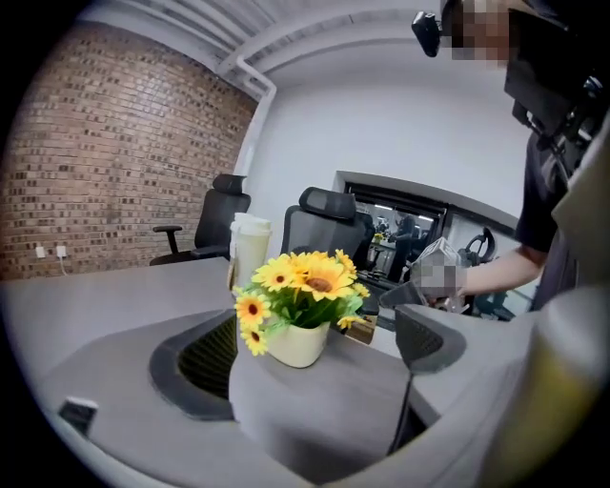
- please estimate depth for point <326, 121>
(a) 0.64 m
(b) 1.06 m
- (b)
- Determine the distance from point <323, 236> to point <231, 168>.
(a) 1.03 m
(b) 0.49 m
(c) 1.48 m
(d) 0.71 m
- (c)
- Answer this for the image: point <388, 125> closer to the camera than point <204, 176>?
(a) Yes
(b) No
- (a)
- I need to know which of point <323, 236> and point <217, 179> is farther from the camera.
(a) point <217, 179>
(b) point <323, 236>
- (a)
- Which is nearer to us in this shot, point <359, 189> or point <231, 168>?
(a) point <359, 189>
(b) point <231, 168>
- (a)
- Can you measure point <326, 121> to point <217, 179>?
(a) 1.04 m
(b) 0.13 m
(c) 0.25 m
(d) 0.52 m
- (a)
